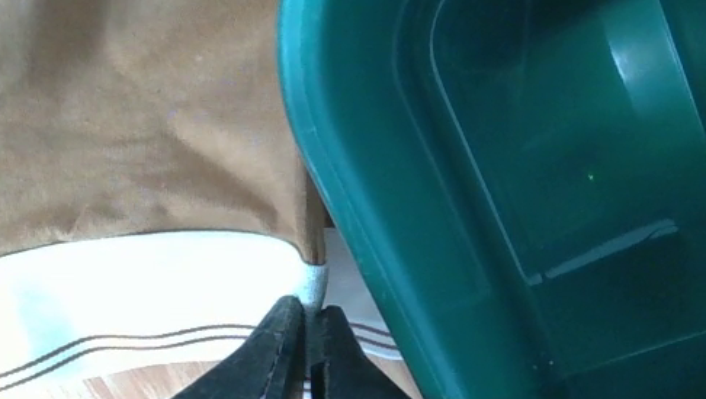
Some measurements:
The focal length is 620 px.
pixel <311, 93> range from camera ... 0.09 meters
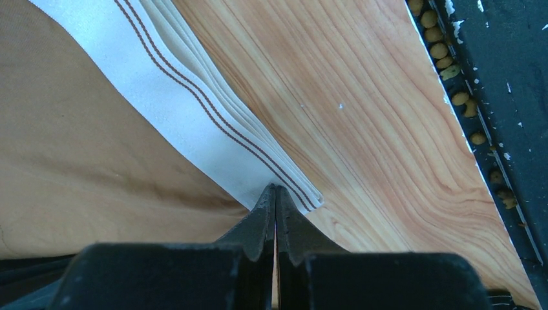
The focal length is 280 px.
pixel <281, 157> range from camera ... 0.14 meters
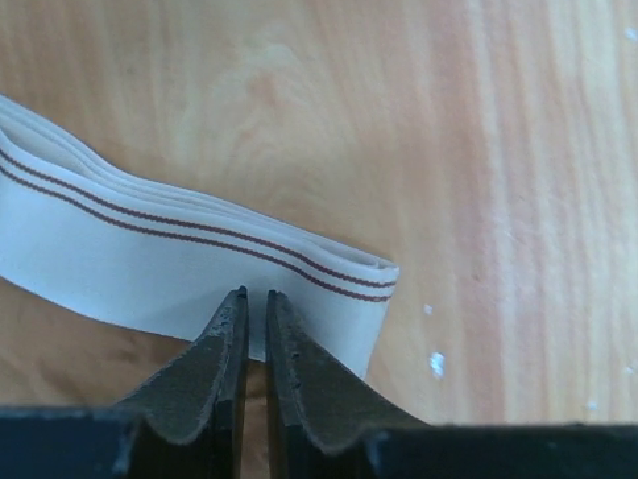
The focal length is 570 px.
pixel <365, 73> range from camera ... 0.14 meters
